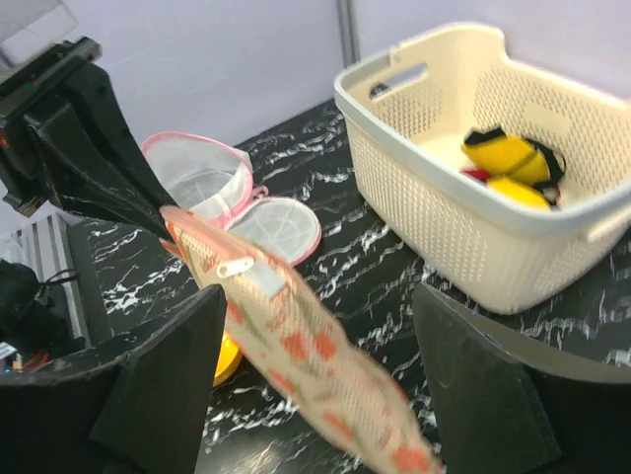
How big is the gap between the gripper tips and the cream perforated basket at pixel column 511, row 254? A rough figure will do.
That's about 12 in.
